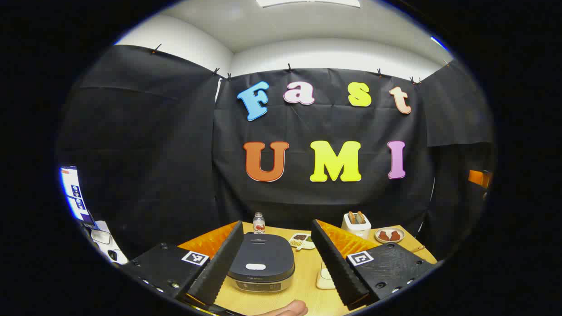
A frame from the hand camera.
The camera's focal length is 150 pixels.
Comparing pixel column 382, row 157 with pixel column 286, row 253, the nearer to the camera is pixel column 286, row 253.
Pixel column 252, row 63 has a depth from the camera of 151.6 cm.
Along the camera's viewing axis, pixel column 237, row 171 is 97.2 cm out.
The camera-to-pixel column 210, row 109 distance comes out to 95.9 cm.
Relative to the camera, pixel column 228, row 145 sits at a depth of 98.3 cm.
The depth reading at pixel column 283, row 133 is 94.8 cm.
